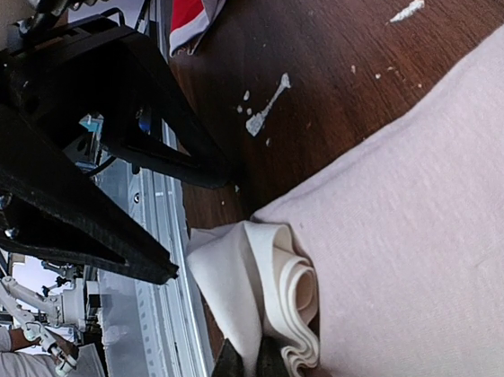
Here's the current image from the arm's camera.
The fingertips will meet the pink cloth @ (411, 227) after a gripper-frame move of 4cm right, 5cm up and 1cm back.
